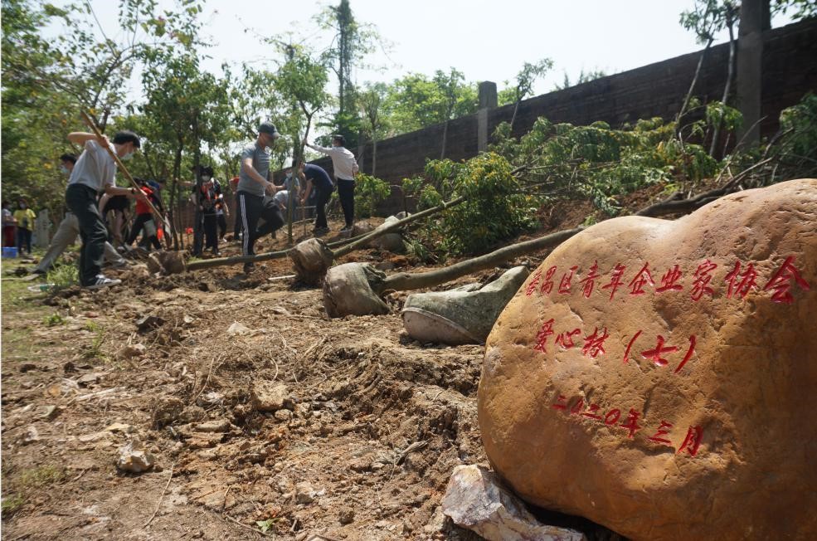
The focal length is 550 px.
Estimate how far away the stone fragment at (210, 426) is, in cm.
263.7
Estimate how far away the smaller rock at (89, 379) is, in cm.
328.5
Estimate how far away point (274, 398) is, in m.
2.715
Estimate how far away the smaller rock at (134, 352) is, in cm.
366.6
